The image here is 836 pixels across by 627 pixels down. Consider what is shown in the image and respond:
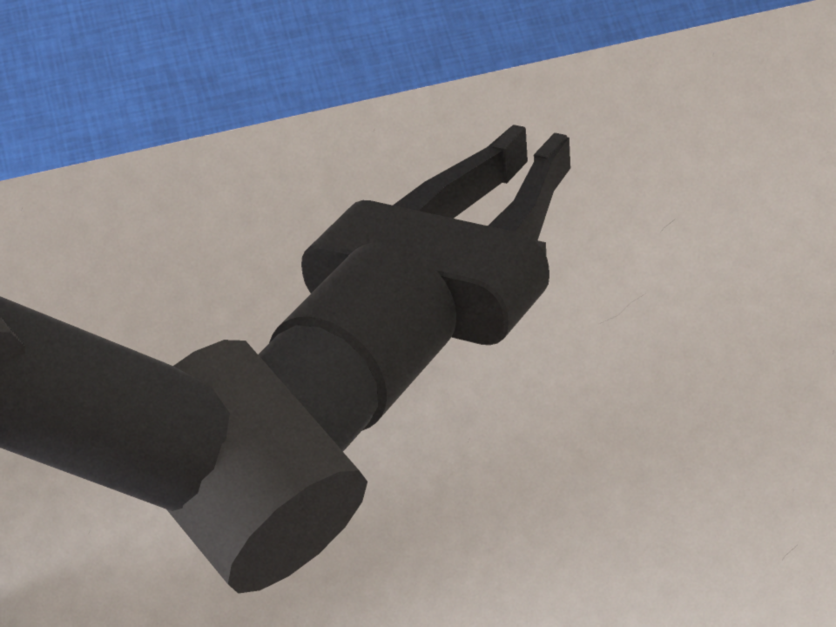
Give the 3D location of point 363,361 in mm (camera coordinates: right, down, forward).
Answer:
(-24, 22, 1007)

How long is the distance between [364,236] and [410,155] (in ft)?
0.927

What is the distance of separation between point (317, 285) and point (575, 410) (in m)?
0.237

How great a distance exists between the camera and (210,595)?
1.229 metres

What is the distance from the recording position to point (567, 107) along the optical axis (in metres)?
1.384

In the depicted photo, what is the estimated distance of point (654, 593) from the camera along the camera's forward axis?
4.028 feet

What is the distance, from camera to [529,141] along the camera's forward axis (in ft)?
4.502

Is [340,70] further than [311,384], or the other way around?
[340,70]

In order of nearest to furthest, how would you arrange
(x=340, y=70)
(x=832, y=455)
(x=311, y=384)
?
(x=311, y=384) < (x=832, y=455) < (x=340, y=70)

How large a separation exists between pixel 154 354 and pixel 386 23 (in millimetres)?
1188

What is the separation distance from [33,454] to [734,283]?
53.2 centimetres

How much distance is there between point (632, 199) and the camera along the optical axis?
1.351 m

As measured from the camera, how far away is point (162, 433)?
36.62 inches

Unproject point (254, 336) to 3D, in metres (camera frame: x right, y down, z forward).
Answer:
(-0.095, 0.013, 1.308)

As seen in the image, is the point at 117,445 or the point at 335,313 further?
the point at 335,313

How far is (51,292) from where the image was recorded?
1323 mm

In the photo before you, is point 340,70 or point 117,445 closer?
point 117,445

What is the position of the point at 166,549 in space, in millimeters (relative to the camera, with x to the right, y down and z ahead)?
(-139, 131, 1242)

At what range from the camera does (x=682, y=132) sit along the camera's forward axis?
54.12 inches

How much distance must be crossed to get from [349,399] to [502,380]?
0.306 m

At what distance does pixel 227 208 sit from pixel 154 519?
0.676 ft

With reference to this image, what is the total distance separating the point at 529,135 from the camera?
137.5cm

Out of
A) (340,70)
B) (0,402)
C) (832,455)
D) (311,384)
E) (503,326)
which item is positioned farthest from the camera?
(340,70)
